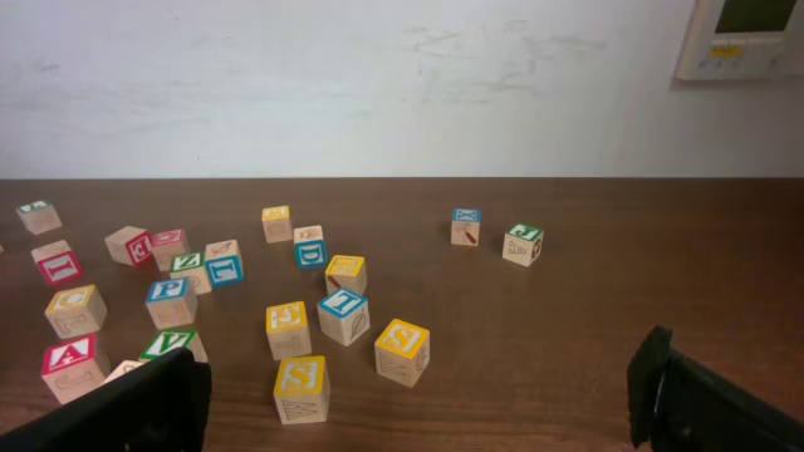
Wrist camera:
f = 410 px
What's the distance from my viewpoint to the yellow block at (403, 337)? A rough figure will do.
That's 30 centimetres.
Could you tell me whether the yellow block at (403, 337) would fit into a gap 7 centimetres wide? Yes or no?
Yes
